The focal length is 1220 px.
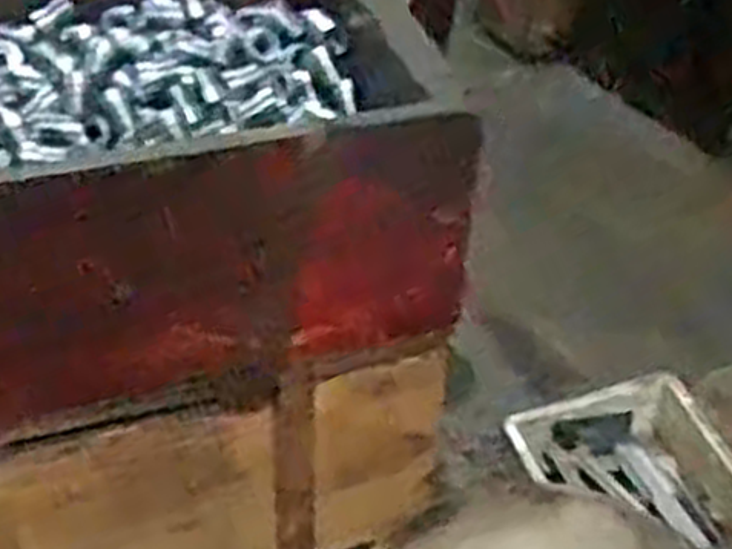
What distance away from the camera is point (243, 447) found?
2.227 ft

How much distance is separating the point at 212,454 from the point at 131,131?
0.183 metres

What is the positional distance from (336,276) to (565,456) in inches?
10.61

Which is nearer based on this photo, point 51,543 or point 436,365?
point 51,543

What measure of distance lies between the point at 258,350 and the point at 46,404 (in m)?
0.114

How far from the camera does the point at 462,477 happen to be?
2.768 ft

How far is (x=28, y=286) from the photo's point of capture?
582 millimetres

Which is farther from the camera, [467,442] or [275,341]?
[467,442]

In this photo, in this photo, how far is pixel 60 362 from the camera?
616 mm

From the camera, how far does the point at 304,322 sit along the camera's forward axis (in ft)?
2.075

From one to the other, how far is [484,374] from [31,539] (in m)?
0.370

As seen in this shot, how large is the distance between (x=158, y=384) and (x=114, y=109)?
0.149m

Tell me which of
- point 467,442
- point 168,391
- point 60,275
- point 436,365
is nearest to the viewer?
point 60,275

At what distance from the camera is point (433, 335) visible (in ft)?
2.172

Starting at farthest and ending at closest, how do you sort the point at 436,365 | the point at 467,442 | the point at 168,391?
the point at 467,442 > the point at 436,365 > the point at 168,391

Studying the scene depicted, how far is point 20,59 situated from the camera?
70.5 cm

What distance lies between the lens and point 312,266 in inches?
23.95

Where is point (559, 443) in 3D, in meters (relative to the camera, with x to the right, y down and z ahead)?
(0.128, 0.113, 0.812)

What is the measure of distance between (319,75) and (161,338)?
0.603 feet

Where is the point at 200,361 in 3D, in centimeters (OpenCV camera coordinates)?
(-8.7, 4.5, 63.6)

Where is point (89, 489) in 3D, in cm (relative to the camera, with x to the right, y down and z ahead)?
(-15.2, 11.8, 65.9)

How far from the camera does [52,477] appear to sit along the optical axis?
2.123ft
